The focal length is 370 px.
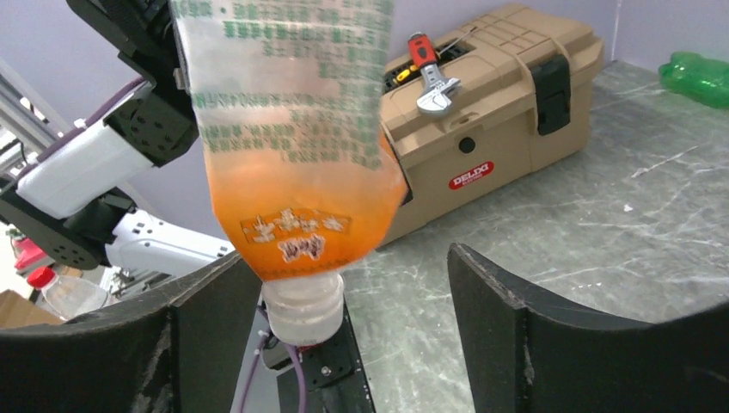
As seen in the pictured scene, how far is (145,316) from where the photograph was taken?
7.7 centimetres

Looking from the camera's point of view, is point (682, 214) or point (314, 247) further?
point (682, 214)

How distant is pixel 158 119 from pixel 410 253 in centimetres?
42.7

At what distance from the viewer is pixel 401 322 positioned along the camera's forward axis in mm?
537

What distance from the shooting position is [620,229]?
509 mm

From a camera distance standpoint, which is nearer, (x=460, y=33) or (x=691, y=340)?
(x=691, y=340)

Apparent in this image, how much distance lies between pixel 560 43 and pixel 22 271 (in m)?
1.481

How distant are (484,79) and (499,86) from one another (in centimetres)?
2.3

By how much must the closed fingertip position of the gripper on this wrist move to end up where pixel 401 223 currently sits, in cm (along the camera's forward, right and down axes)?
(46.9, 5.5, 1.2)

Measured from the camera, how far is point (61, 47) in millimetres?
544

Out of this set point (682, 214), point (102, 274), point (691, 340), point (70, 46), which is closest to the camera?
point (691, 340)

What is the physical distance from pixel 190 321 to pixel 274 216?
0.036m

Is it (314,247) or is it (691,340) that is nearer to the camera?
(691,340)

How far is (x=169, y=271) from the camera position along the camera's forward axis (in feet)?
1.527

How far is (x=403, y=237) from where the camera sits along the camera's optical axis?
0.651 metres

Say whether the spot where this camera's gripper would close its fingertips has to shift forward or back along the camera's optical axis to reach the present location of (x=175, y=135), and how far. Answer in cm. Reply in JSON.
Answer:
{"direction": "forward", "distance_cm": 15.9}

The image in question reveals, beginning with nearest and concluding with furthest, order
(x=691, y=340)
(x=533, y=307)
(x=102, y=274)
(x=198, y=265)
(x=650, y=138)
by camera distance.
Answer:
1. (x=691, y=340)
2. (x=533, y=307)
3. (x=198, y=265)
4. (x=650, y=138)
5. (x=102, y=274)

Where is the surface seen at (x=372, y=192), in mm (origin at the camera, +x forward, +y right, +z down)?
(82, 0, -3)

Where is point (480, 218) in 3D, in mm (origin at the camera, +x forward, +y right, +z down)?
(617, 182, 22)

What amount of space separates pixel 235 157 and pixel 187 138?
27.6 cm

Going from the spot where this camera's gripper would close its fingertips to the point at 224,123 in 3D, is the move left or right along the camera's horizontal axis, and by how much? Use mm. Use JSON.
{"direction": "left", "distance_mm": 21}

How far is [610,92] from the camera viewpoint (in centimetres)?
71.4

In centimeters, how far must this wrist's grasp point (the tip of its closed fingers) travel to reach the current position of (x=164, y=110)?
23.1

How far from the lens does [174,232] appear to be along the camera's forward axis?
0.465m

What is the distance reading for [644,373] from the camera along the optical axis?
1.89 inches

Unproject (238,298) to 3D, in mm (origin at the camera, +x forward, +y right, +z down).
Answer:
(122, -43, 31)

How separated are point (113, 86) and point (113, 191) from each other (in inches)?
9.07
